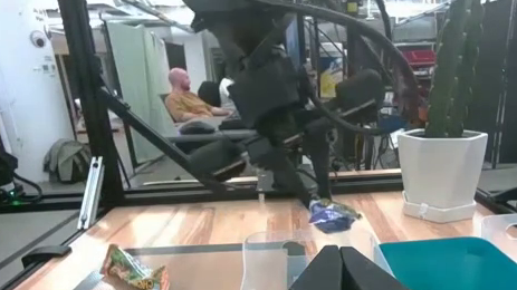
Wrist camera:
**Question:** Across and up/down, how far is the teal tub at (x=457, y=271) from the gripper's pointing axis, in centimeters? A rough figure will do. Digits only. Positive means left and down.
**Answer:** [-16, 17]

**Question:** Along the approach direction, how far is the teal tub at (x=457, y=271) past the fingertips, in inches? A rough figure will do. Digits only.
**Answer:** 10

